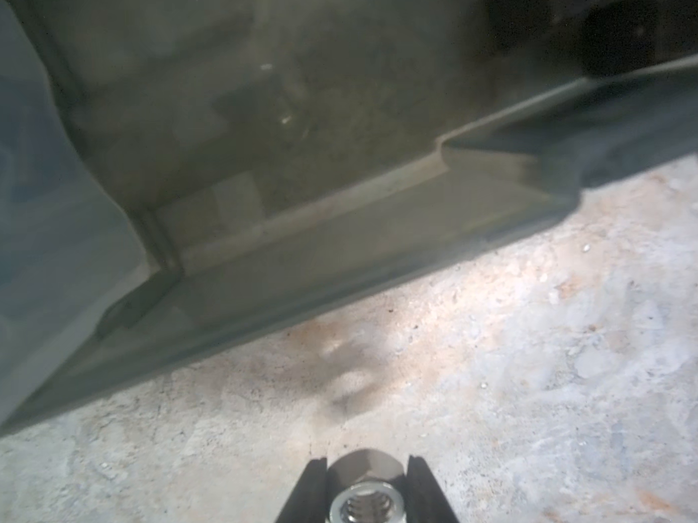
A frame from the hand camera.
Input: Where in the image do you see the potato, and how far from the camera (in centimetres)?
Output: Not in this picture
Input: Point to a silver hex nut.
Output: (365, 504)
